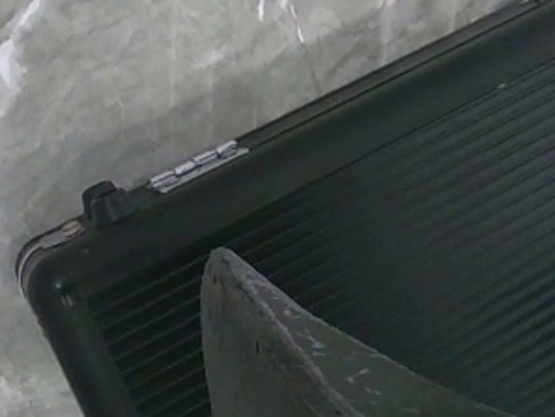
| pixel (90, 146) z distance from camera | 29 centimeters |
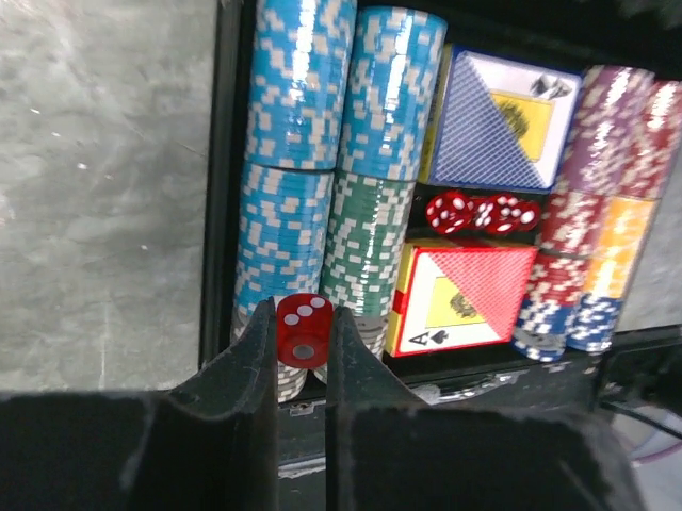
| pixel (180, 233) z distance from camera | 22 centimeters |
